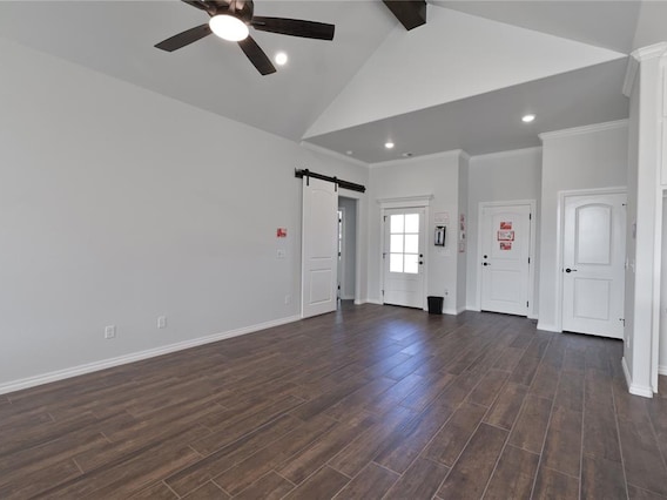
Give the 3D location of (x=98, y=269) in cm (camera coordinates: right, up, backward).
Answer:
(-243, -20, -348)

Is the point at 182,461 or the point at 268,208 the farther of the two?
the point at 268,208

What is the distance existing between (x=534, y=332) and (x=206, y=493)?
4741 millimetres

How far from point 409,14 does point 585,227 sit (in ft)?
12.6

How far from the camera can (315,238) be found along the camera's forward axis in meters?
5.82

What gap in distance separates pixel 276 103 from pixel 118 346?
142 inches

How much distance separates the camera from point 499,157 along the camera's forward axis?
5913 millimetres

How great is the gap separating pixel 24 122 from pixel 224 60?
2.01 meters

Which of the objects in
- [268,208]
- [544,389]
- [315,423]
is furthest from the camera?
[268,208]

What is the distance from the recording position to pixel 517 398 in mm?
2726

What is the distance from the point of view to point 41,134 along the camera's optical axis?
10.3ft

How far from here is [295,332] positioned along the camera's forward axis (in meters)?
4.84

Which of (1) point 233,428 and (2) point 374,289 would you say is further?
(2) point 374,289

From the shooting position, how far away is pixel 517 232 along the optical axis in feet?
18.8

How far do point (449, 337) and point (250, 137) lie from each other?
4.10 m

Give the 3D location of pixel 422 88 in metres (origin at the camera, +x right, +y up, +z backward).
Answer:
(1.16, 2.09, -4.12)

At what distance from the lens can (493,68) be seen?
355 centimetres

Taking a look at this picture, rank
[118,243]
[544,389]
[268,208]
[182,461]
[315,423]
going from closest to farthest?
[182,461]
[315,423]
[544,389]
[118,243]
[268,208]

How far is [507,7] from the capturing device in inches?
126

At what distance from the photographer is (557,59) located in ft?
10.4

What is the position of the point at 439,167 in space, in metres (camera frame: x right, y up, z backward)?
(2.06, 1.60, -6.10)

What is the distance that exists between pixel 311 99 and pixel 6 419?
4699 mm

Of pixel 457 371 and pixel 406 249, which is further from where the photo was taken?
pixel 406 249
